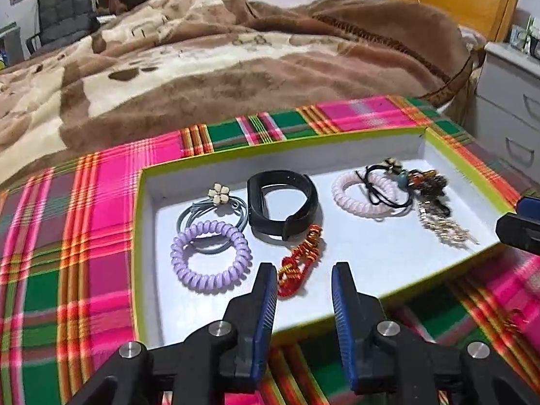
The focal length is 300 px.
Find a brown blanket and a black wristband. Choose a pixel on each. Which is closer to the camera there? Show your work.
Brown blanket: at (187, 59), depth ≈ 64.0 cm
Black wristband: at (287, 227), depth ≈ 20.4 cm
Compare the depths: 20.4 < 64.0
Closer: black wristband
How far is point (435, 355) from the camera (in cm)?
7.0
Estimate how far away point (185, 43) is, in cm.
77.5
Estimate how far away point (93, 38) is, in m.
0.78
